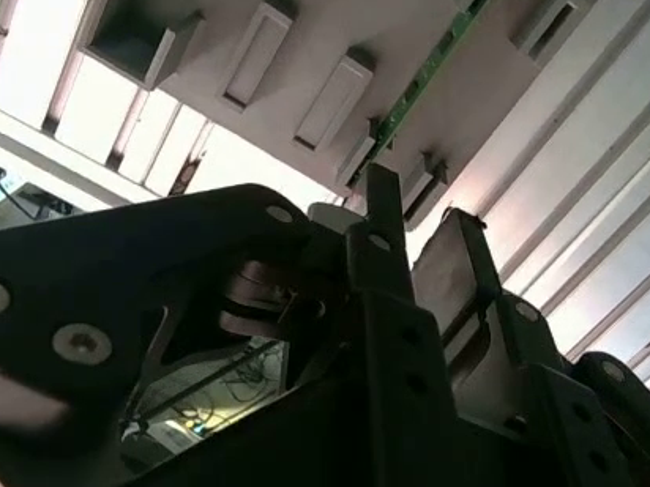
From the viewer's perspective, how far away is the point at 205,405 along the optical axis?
1.62 metres

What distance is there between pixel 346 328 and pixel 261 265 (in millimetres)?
23

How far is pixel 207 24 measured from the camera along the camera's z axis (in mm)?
325

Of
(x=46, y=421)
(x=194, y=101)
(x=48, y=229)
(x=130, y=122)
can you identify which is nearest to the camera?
(x=46, y=421)

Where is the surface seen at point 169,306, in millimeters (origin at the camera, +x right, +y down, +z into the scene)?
(-24, 10, 98)

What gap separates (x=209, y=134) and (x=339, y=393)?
300mm

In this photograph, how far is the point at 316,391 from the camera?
0.09m

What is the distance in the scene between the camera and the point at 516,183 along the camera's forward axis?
1.172 feet

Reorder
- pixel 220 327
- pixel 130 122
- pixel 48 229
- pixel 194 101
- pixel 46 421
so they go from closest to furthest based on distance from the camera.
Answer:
pixel 46 421 < pixel 48 229 < pixel 220 327 < pixel 194 101 < pixel 130 122

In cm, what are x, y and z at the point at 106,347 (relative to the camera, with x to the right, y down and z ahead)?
(-2.6, 1.3, 7.7)

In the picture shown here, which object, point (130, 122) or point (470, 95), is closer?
point (470, 95)

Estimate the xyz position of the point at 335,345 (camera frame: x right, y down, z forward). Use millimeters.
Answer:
(2, 16, 100)

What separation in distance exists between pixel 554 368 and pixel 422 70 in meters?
0.24

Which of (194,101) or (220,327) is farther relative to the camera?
(194,101)

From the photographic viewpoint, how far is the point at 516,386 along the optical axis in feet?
0.34

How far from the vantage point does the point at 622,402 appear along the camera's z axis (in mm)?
115

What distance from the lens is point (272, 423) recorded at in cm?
7.8

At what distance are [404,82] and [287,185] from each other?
3.67 inches

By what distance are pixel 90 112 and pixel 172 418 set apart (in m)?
1.43

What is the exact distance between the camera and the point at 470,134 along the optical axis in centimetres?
33.9

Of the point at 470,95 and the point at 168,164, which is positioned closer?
the point at 470,95

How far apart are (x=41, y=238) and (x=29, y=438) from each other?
0.03m

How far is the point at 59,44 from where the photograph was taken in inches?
13.71
